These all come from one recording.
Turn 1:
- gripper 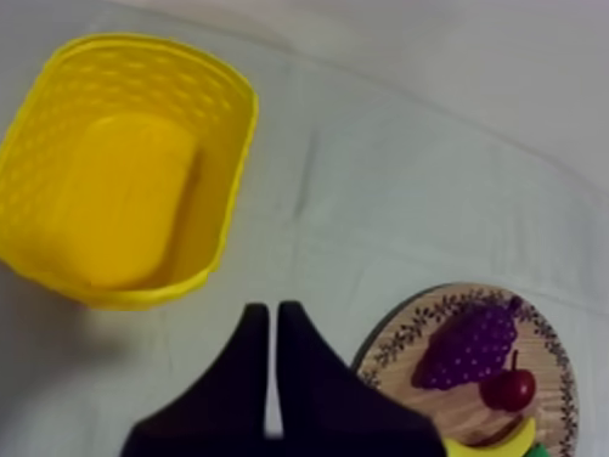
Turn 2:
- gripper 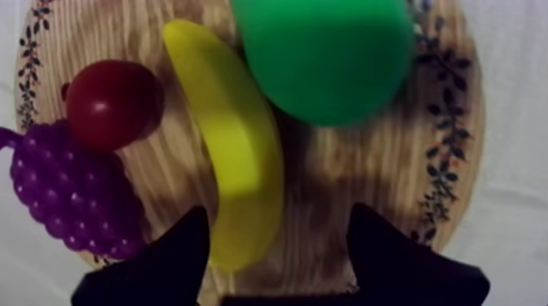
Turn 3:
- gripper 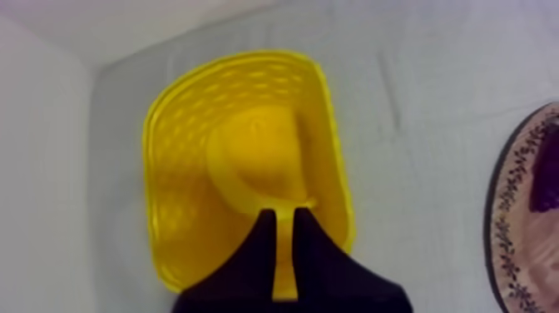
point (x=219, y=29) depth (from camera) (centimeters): 45.5
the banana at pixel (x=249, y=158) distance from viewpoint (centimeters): 39.8
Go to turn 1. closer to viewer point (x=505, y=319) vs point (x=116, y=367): point (x=116, y=367)
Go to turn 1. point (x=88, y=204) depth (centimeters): 41.8
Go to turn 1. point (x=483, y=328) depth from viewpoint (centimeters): 43.8
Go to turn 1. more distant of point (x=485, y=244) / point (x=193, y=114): point (x=485, y=244)
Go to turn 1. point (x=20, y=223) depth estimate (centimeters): 35.5
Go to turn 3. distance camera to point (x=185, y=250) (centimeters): 32.0
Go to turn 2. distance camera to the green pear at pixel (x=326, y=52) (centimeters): 10.1
